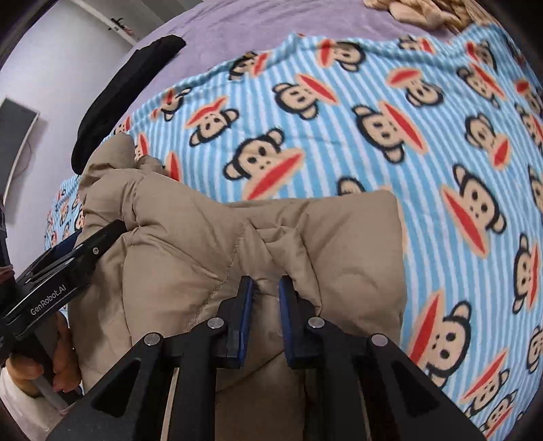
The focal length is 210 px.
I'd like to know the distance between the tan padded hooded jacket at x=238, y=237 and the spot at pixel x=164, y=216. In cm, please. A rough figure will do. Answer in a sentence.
The direct distance between the tan padded hooded jacket at x=238, y=237 and the spot at pixel x=164, y=216 works out to 5 cm.
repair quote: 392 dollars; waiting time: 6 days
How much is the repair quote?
The repair quote is 392 dollars.
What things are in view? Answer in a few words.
Brown garment, patterned sheet, black gripper, hand
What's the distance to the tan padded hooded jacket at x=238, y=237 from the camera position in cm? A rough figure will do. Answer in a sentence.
The depth at the tan padded hooded jacket at x=238, y=237 is 13 cm.
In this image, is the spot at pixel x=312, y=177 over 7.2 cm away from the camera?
yep
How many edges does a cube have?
A cube has 12 edges.
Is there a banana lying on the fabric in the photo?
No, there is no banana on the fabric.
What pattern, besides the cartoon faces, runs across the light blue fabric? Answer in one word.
Stripes
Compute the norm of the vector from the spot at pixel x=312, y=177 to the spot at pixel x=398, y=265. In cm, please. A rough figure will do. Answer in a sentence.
A string stretched from the spot at pixel x=312, y=177 to the spot at pixel x=398, y=265 would measure 11 cm.
